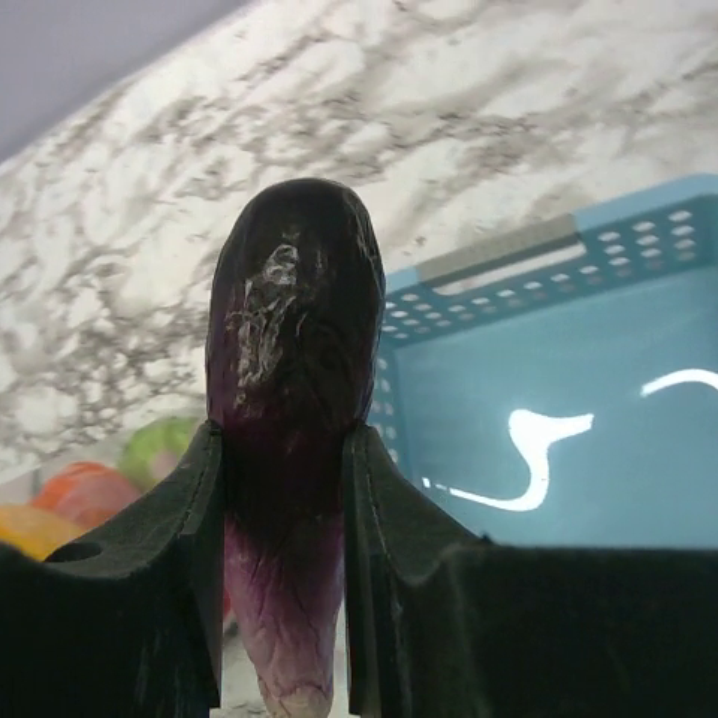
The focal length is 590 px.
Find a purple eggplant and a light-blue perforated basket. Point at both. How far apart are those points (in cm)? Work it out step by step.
Purple eggplant: pixel (298, 277), depth ≈ 12.4 cm
Light-blue perforated basket: pixel (587, 388), depth ≈ 32.8 cm
Gap across the image ≈ 15.6 cm
Depth gap = 32.8 - 12.4 = 20.4 cm
Straight-line distance = √(gap across the image² + depth gap²) = √(15.6² + 20.4²) = 25.7 cm
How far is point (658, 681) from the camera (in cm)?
2.9
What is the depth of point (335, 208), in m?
0.129
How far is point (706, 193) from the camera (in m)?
0.242
